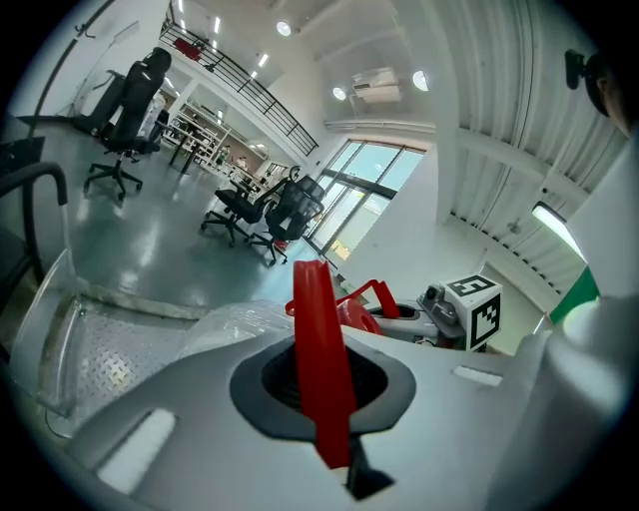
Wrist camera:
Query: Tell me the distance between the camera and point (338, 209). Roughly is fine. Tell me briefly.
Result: 16ft from the camera.
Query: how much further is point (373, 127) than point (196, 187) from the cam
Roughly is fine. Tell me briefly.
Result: 7ft more distance.
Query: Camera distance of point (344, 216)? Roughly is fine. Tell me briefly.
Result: 15ft or so.
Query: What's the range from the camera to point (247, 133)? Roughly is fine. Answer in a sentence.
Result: It's 15ft away.
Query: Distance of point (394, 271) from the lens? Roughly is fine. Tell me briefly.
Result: Depth: 10ft.
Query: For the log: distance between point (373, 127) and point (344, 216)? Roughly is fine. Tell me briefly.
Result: Close to 12ft.
